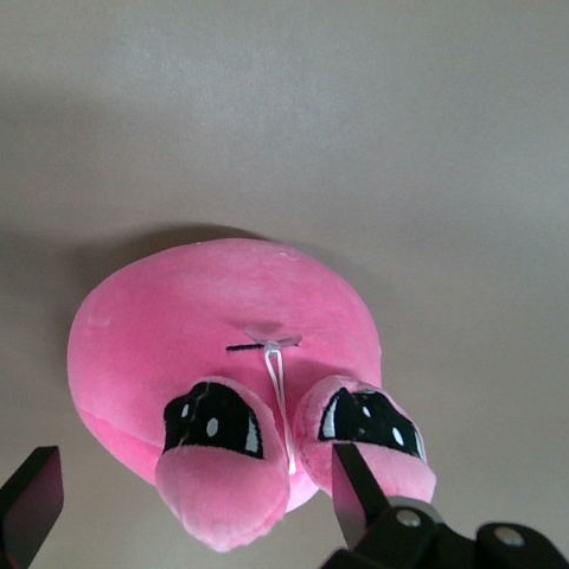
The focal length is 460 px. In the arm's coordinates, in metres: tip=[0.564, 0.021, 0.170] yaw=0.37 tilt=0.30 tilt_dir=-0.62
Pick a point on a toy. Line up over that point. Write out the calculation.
Toy: at (223, 356)
Where the gripper would land: (197, 453)
Gap right in the image ≈ 0.017 m
Gap up in the image ≈ 0.013 m
Image right, in the arm's axes = (cos(yaw), sin(yaw)) = (cos(0.37), sin(0.37)) = (0.932, 0.362)
Image up, in the arm's axes = (-sin(yaw), cos(yaw)) = (-0.362, 0.932)
Move = gap right × image right + gap up × image up = 0.017 × (0.932, 0.362) + 0.013 × (-0.362, 0.932) = (0.011, 0.018) m
Goal = tip + move = (0.564, 0.021) + (0.011, 0.018) = (0.575, 0.039) m
Distance to move = √(0.011² + 0.018²) = 0.021 m
Already lined up (within 0.02 m)? 0.021 ≥ 0.02, so no
